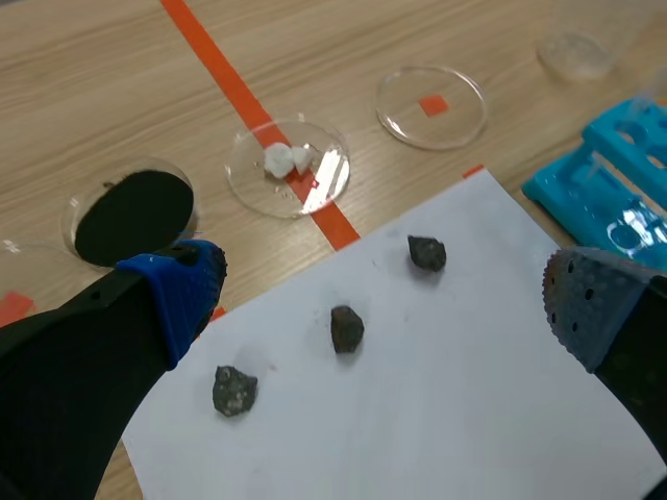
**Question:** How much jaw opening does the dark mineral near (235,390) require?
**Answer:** 2.4 centimeters

